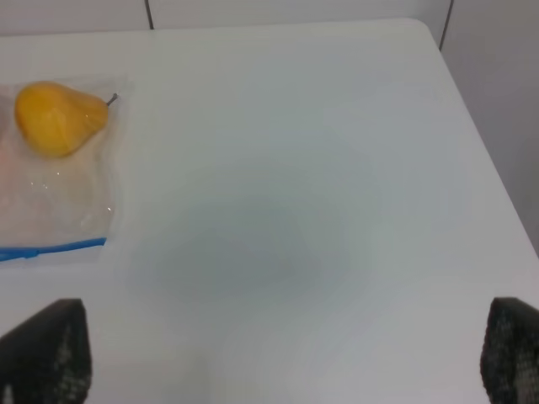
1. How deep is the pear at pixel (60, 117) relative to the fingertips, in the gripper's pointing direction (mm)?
361
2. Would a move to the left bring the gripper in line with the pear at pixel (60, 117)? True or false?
true
